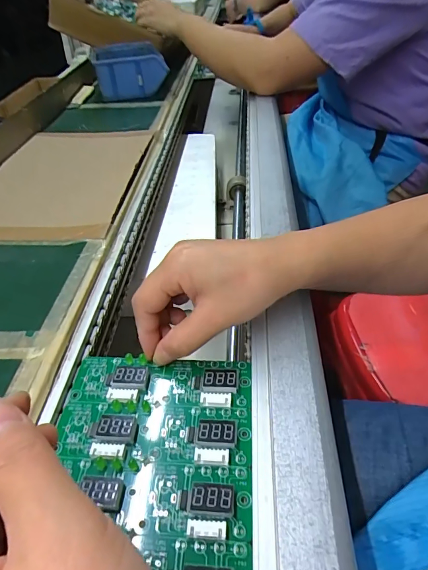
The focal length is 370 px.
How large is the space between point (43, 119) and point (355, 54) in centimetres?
54.0

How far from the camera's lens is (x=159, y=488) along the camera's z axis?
20.9cm

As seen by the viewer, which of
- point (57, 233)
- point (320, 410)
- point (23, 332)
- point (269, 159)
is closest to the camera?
point (320, 410)

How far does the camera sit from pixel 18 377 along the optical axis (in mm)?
247

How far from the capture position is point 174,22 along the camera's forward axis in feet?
2.646

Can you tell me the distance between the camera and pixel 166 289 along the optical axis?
247 mm

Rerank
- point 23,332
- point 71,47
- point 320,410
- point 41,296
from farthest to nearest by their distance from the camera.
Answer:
point 71,47 → point 41,296 → point 23,332 → point 320,410

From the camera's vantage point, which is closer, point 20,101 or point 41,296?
point 41,296

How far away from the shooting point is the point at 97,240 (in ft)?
1.188

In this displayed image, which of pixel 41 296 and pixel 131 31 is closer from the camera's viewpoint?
pixel 41 296

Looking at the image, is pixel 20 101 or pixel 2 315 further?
pixel 20 101

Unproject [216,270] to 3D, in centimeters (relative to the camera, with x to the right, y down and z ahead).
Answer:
(0.2, -0.9, 23.8)

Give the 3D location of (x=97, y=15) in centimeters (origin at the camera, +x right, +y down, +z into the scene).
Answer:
(-26.8, -62.0, 84.7)

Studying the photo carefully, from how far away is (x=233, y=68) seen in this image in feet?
2.362

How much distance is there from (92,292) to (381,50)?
629 mm

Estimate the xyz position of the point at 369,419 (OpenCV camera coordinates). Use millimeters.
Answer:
(168, 145, 398)

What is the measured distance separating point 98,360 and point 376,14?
666 mm

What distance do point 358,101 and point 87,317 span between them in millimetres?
765

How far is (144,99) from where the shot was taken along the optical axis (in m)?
0.721

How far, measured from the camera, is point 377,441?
374 mm

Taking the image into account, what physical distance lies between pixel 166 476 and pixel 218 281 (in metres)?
0.120

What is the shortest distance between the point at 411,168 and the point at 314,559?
32.83 inches

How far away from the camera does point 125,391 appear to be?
0.250 meters
